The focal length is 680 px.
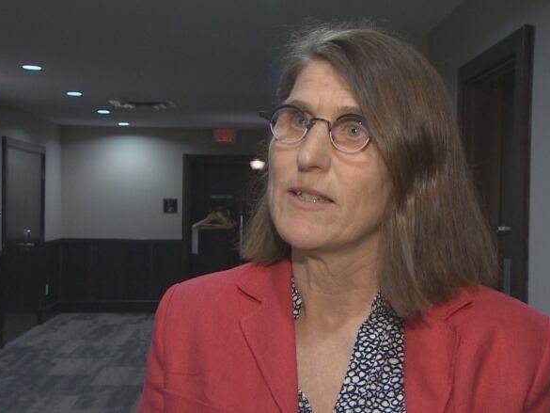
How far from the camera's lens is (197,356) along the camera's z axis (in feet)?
3.29

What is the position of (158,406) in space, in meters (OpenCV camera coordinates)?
(-0.17, 0.30, 1.02)

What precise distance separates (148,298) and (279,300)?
8411mm

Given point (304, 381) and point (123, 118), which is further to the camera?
point (123, 118)

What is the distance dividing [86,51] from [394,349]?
392 cm

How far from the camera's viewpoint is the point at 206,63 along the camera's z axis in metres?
4.81

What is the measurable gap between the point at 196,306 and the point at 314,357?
196 millimetres

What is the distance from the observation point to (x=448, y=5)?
3.31 meters

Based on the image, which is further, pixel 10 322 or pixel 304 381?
pixel 10 322

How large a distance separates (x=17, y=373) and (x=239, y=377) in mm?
5390

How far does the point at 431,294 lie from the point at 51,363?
577 centimetres

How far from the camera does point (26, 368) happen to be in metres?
5.98

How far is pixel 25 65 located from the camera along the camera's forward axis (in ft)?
16.3

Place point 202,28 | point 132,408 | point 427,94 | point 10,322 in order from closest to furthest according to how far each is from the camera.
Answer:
1. point 427,94
2. point 202,28
3. point 132,408
4. point 10,322

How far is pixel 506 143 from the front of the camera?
3267 millimetres

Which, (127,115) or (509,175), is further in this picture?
(127,115)

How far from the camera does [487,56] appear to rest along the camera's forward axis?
9.56ft

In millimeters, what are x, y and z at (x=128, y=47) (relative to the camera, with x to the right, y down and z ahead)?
(-925, -1003, 4330)

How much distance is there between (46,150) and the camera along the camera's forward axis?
8520mm

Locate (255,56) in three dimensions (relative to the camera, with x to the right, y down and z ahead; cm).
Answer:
(-13, -101, 459)

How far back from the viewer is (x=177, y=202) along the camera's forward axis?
9256 millimetres

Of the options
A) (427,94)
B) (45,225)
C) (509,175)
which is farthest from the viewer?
(45,225)

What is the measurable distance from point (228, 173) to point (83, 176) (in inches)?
77.8
